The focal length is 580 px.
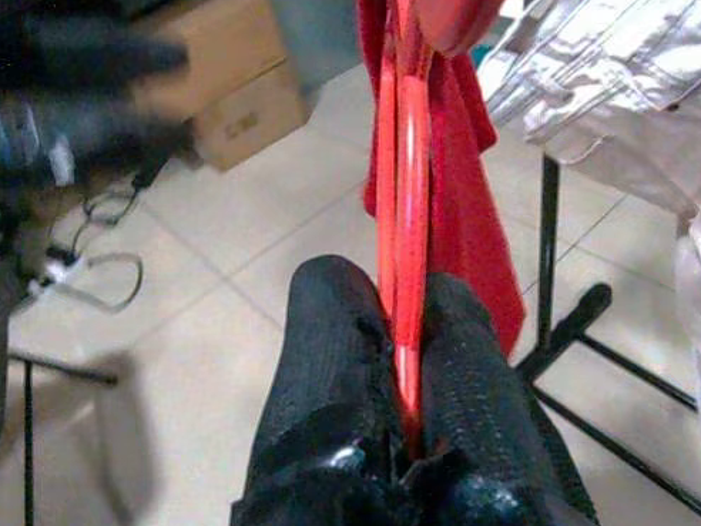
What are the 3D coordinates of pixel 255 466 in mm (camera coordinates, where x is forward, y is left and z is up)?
(64, 11, -22)

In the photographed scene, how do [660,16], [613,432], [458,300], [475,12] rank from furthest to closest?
1. [613,432]
2. [660,16]
3. [458,300]
4. [475,12]

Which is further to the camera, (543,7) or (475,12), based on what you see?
(543,7)

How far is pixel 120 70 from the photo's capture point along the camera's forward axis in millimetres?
203

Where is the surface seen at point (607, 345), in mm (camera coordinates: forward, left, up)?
(1011, -444, -142)

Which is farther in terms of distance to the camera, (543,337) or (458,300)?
(543,337)

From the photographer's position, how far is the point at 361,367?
0.07 metres

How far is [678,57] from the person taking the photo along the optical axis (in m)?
0.39

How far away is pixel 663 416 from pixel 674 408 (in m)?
0.03

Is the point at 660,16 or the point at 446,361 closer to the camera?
the point at 446,361

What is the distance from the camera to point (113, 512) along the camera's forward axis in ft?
3.34

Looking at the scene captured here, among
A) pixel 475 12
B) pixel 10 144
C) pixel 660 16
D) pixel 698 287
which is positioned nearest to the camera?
pixel 475 12

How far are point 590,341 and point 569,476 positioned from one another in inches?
40.33

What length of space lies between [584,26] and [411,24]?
412mm

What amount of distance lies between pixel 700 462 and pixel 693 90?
66.0cm

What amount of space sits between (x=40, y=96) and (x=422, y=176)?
0.590 feet

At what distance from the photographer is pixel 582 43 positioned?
434mm

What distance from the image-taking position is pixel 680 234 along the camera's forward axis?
0.58 m

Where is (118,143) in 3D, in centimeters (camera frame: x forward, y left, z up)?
(19.7, 8.1, 4.2)

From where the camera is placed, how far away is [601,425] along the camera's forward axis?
0.91 metres

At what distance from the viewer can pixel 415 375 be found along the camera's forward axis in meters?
0.07

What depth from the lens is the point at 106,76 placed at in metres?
0.20

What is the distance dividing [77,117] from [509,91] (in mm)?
400
